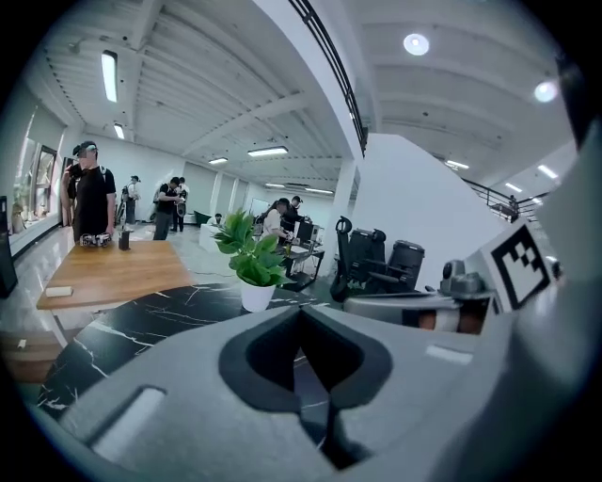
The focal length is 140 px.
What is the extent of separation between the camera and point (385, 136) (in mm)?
2893

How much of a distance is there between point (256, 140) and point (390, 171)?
10.764ft

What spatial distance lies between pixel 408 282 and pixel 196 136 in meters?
5.836

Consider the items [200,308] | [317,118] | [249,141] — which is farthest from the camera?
[249,141]

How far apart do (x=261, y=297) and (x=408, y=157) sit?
4.099m

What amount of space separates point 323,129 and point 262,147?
1823mm

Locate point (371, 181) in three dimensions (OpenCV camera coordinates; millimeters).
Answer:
(1717, -1410, 3123)

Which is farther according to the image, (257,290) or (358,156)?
(358,156)

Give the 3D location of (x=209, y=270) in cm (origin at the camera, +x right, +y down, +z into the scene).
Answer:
(-171.8, 59.9, 236.9)

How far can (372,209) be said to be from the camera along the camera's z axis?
3.091m

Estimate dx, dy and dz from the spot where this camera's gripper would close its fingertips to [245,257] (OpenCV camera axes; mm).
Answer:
(-161, -2, 263)

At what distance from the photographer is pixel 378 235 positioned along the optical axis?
5.805 feet

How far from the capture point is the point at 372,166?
10.156ft

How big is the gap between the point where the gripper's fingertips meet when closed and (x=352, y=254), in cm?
269.7

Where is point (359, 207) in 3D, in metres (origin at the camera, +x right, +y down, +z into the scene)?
(1.433, -0.761, 3.259)

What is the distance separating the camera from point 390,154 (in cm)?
285.6

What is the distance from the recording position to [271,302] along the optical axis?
0.454 m

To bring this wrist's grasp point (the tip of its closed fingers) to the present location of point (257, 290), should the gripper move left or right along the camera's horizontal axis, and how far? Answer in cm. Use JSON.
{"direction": "left", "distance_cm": 12.4}

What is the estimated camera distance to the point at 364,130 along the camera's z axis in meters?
3.203

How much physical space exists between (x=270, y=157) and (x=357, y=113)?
8.740ft

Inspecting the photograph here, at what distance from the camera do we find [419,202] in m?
2.540

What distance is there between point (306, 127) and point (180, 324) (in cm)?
291.1

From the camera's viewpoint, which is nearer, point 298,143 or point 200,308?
point 200,308

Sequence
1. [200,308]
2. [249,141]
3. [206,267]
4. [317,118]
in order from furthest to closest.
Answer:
[249,141] > [206,267] > [317,118] > [200,308]

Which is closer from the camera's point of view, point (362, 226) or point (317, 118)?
point (317, 118)

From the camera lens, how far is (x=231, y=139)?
2920 mm

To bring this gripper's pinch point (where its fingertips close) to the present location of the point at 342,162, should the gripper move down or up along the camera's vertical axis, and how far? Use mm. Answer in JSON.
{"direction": "up", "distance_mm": 1602}
